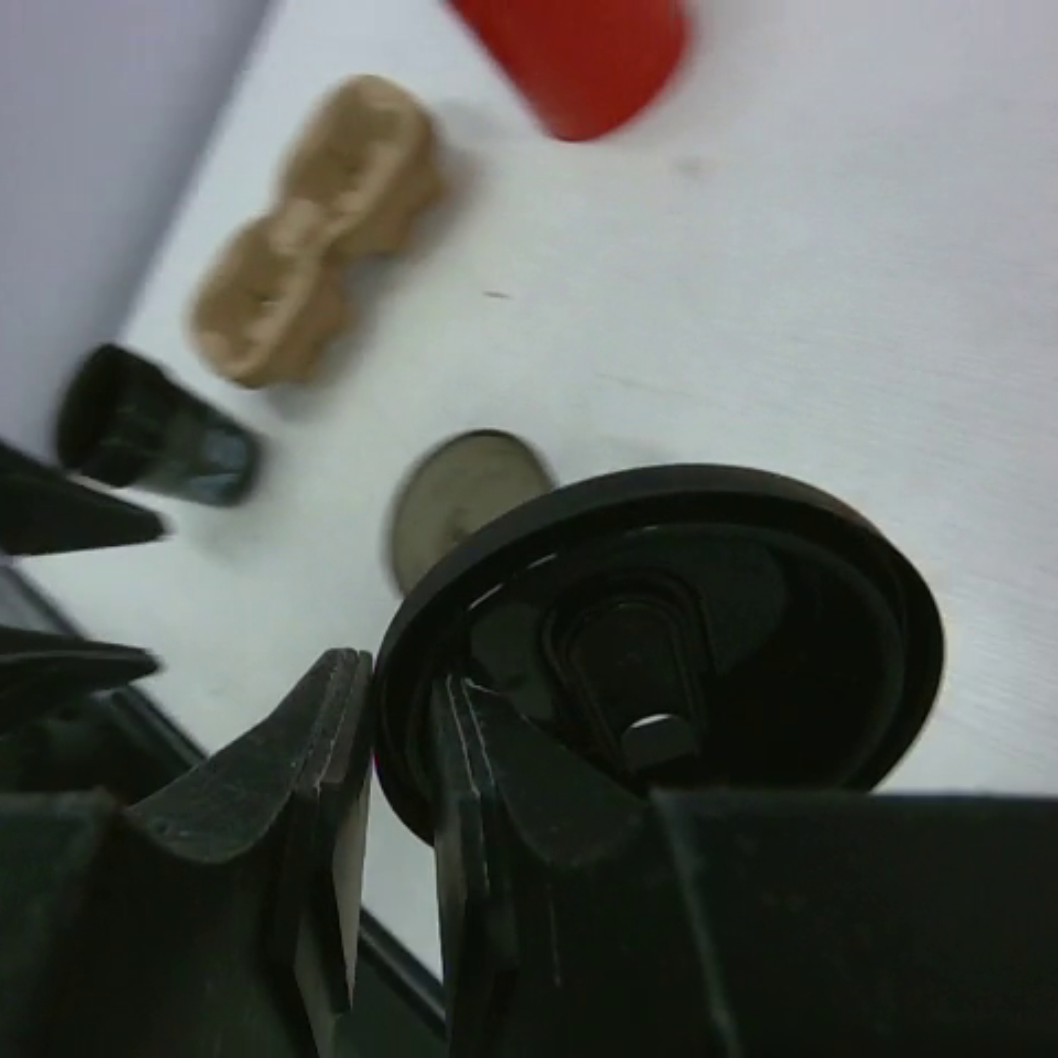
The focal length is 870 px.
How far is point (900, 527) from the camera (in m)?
0.359
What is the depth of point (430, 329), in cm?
55.6
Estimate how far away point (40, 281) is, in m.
0.762
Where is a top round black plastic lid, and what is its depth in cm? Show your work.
Pixel: (702, 627)
Opposite edges: (378, 672), (934, 607)
Size in pixels = sqrt((934 - 378)^2 + (672 - 607)^2) = 560 px
Actual size ≈ 8.6 cm
Distance = focal length * actual size / size in pixels = 870 * 8.6 / 560 = 13.4 cm
